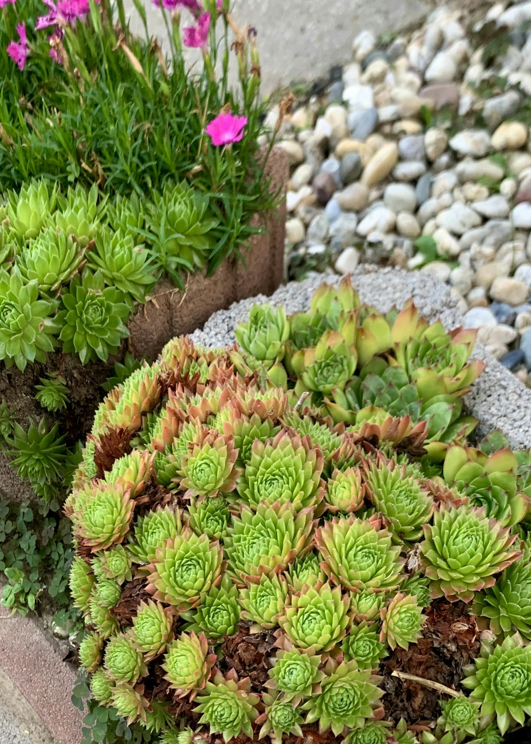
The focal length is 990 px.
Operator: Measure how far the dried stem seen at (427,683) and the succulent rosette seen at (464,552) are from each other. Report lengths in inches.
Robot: 2.8 in.
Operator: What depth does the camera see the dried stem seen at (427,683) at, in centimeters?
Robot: 51.1 cm.
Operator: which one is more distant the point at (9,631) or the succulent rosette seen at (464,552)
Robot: The point at (9,631).
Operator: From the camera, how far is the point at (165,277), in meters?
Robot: 0.742 m.
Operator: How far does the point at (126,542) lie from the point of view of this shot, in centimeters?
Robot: 55.4 cm.
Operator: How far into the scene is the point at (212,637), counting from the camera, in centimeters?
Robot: 51.8 cm.
